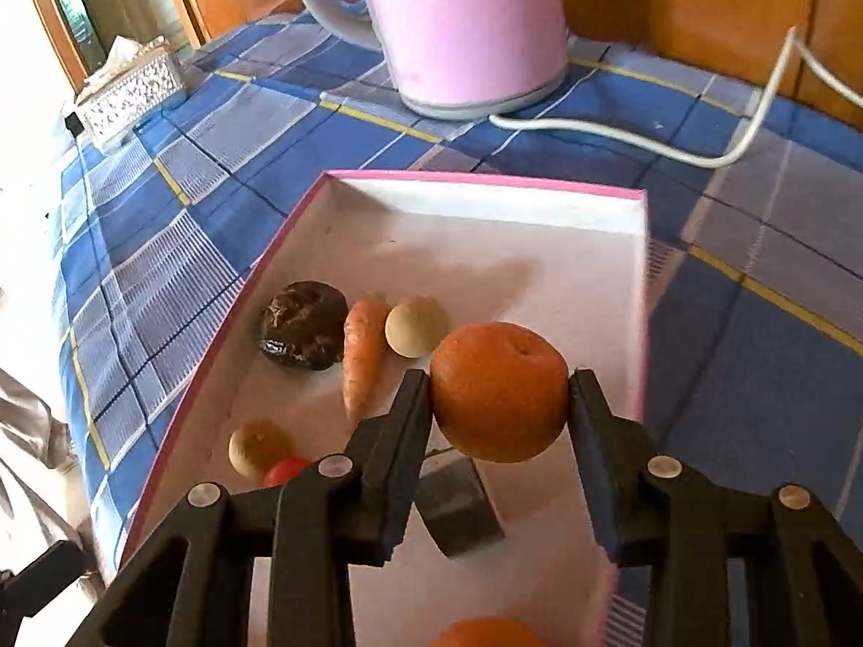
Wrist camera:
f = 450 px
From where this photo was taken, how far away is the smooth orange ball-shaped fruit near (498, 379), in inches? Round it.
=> 4
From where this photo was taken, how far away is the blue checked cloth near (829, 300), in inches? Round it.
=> 8
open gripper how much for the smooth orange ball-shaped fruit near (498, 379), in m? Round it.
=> 0.04
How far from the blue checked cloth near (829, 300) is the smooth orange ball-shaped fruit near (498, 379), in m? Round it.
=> 0.20
